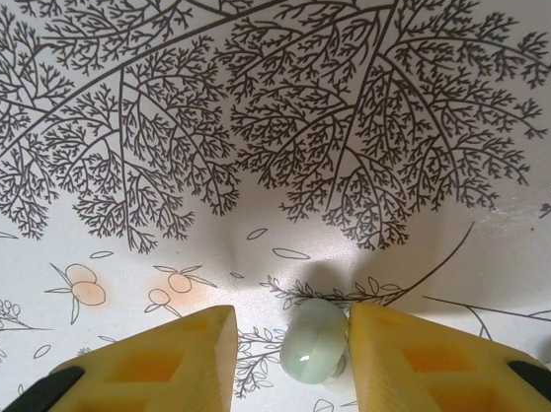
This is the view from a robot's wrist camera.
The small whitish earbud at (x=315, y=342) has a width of 1.4 cm.
